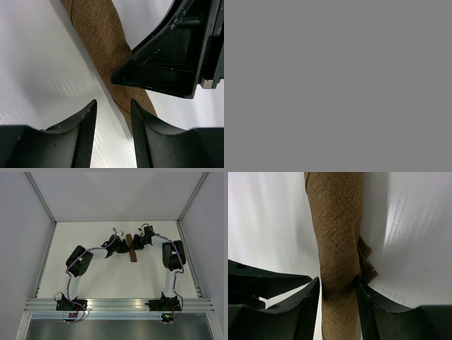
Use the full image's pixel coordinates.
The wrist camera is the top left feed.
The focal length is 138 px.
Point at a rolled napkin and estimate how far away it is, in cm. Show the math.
Location: (101, 31)
Endpoints: (95, 66), (130, 49)
Span in pixels = √((130 - 95)² + (66 - 49)²) = 39 px
Physical span ≈ 4.6 cm
Depth = focal length · physical span / span in pixels = 138 · 4.6 / 39 = 16.3 cm
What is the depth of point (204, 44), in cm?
10.1
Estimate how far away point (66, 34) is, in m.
0.150
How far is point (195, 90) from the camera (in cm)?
11.9
